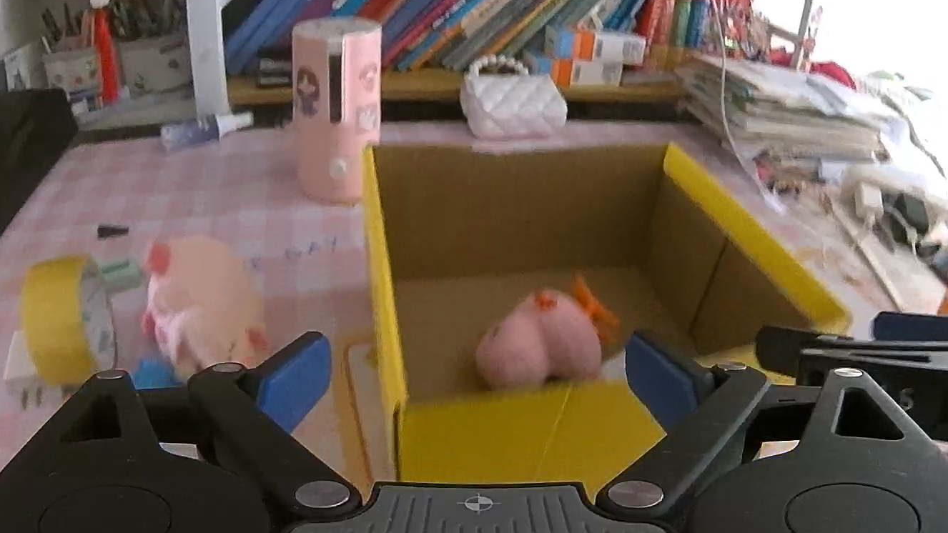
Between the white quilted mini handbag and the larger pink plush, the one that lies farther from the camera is the white quilted mini handbag.
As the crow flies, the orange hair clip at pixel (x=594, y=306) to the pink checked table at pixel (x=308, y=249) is 24.1 cm.
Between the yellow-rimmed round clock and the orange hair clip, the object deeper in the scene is the orange hair clip.
